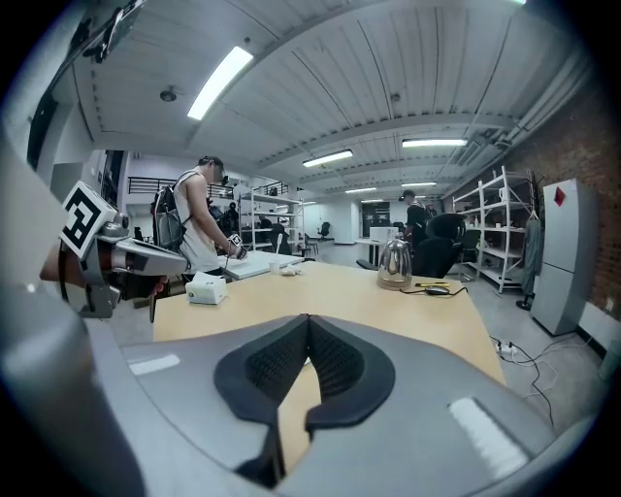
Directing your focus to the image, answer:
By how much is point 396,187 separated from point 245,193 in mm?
4687

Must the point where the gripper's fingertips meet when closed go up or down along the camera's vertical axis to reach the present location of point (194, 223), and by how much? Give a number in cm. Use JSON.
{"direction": "up", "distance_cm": 17.4}

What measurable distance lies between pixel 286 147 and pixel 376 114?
1.965 meters

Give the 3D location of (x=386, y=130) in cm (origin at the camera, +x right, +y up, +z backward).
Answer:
(126.5, 189.3, -193.0)

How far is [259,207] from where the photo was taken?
345.2cm

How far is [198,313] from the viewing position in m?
0.396

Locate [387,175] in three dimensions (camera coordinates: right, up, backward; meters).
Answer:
(2.489, 2.227, -4.197)

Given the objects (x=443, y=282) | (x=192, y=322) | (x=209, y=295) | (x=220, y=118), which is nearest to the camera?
(x=192, y=322)

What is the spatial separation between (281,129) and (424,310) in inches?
122.28

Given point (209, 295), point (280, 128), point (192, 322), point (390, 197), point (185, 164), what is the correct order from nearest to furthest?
point (192, 322), point (209, 295), point (280, 128), point (185, 164), point (390, 197)

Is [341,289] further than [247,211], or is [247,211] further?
[247,211]

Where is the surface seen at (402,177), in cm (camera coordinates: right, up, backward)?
(304.8, 222.8, -419.8)

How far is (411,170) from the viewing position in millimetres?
3659

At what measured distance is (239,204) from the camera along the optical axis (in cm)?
348.7

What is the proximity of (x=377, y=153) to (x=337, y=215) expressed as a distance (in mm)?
2463

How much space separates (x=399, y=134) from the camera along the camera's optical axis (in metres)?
2.200

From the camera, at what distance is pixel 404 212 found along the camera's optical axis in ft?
13.837

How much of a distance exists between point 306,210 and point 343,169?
2.187m

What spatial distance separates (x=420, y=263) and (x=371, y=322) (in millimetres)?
553

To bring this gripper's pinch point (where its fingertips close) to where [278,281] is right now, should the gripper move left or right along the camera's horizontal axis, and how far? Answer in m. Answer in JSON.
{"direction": "left", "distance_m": 0.154}

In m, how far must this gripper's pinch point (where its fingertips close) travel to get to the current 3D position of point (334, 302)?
0.434

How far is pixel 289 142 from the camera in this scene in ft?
8.706

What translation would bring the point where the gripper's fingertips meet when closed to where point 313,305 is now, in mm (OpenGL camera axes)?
(17, -160, -379)

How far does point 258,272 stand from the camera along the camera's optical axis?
2.890 feet

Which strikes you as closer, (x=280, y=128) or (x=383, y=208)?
(x=280, y=128)

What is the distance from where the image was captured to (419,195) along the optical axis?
13.642 ft
